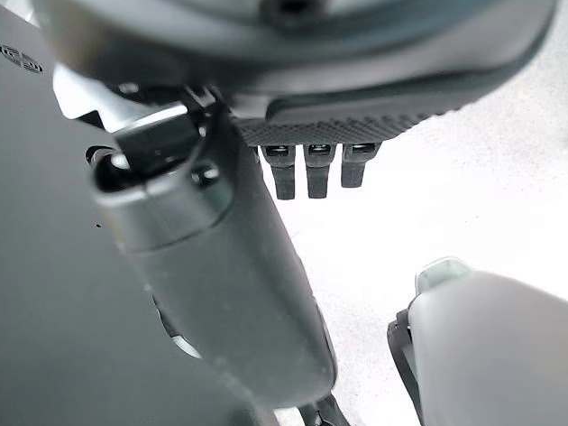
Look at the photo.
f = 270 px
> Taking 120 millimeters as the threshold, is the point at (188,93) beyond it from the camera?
No.
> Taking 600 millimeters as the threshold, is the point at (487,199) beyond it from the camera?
No.
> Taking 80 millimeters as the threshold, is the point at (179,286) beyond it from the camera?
No.
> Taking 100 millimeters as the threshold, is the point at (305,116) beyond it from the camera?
No.
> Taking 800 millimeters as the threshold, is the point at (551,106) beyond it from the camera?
No.
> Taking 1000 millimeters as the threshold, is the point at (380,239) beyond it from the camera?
No.
